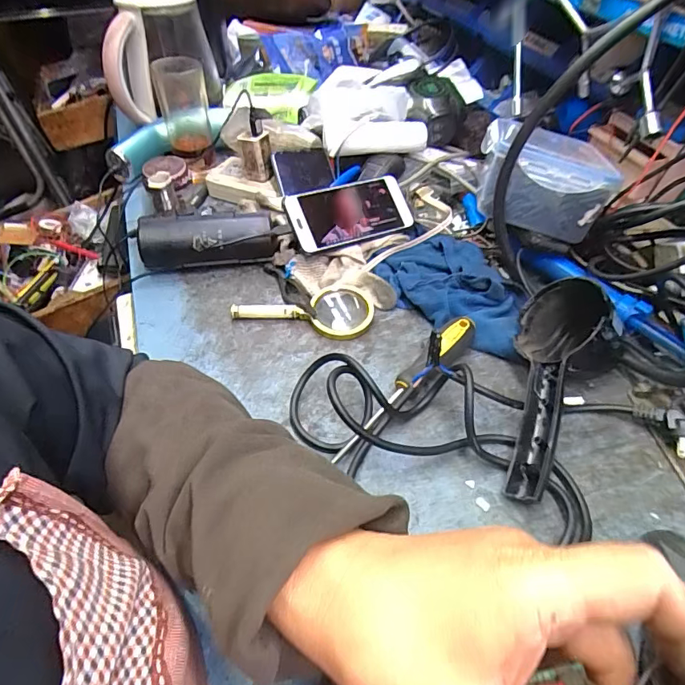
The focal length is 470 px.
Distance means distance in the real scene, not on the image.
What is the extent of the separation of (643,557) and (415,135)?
23.26 inches

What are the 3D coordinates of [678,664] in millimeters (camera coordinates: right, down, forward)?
(118, 113, 168)

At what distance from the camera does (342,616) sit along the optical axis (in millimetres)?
184

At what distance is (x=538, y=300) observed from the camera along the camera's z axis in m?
0.47

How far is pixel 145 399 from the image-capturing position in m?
0.30

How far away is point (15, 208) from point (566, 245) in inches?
73.12

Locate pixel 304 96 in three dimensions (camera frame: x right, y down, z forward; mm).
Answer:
(-64, -416, 789)

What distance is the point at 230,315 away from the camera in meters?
0.52

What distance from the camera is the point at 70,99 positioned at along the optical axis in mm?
1195

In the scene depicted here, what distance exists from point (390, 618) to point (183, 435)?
0.500ft

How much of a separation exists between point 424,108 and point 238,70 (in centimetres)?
46.3

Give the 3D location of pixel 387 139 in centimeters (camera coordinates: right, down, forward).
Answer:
(6.0, -27.5, 63.3)

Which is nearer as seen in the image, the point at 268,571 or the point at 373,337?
the point at 268,571

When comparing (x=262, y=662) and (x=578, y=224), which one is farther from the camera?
(x=578, y=224)

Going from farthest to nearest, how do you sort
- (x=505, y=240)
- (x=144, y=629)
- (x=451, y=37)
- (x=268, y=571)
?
(x=451, y=37), (x=505, y=240), (x=144, y=629), (x=268, y=571)

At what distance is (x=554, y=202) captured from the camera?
1.573 feet

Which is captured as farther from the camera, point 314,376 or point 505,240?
point 505,240

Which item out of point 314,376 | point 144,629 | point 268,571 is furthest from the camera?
point 314,376

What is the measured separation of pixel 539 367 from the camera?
42.6 centimetres

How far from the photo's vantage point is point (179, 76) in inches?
23.16

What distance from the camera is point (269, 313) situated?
51.0 cm

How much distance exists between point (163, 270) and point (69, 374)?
306 mm

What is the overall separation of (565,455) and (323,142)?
500mm
